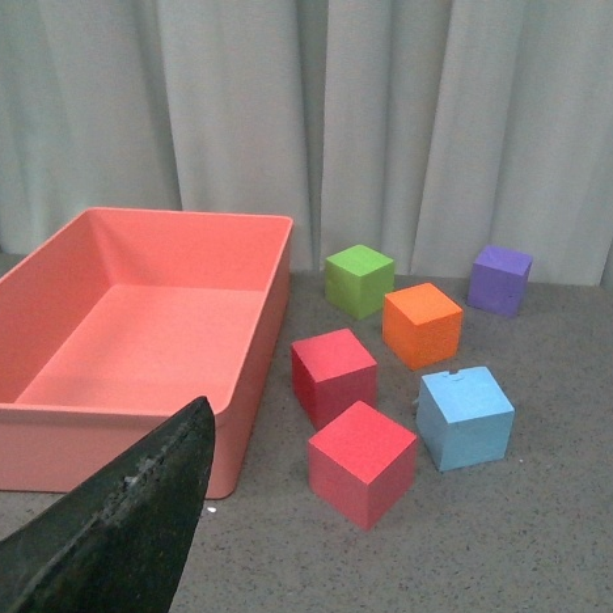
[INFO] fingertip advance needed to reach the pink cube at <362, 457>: 0.199 metres.
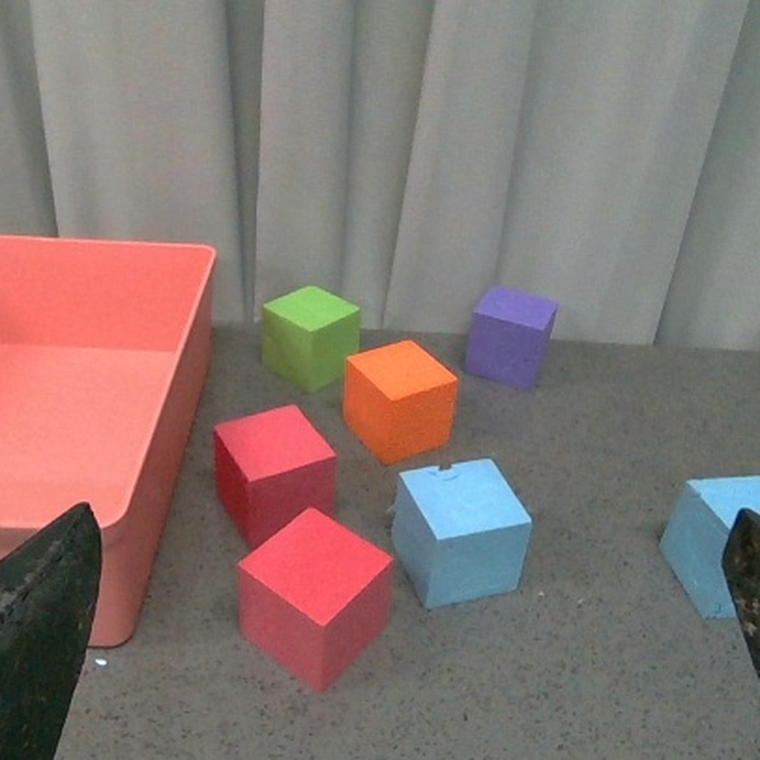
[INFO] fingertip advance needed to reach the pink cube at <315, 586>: 0.202 metres.
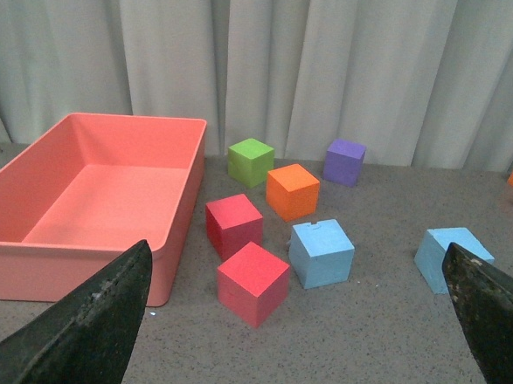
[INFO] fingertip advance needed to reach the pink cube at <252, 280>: 0.199 metres.
